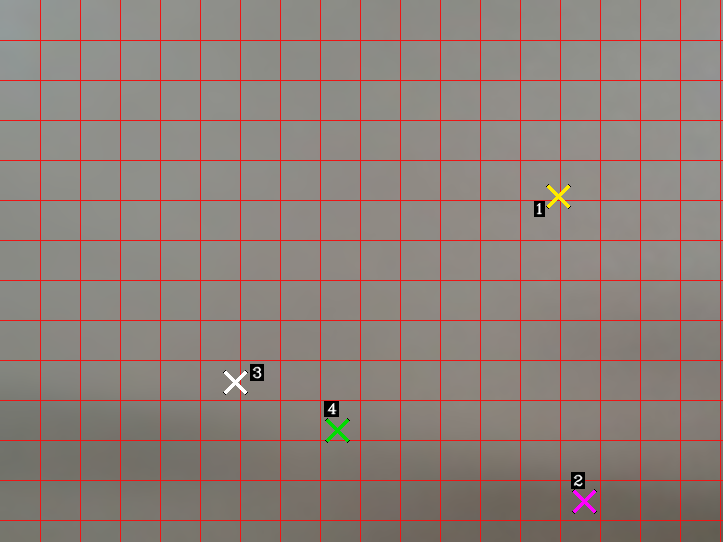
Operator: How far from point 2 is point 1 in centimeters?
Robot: 12.4 centimeters
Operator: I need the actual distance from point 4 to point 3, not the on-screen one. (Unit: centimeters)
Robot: 4.4 centimeters
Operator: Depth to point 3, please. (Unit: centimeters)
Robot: 40.3 centimeters
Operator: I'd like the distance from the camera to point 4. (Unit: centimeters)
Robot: 40.4 centimeters
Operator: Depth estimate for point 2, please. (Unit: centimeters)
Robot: 40.3 centimeters
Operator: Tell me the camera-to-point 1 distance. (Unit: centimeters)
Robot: 38.8 centimeters
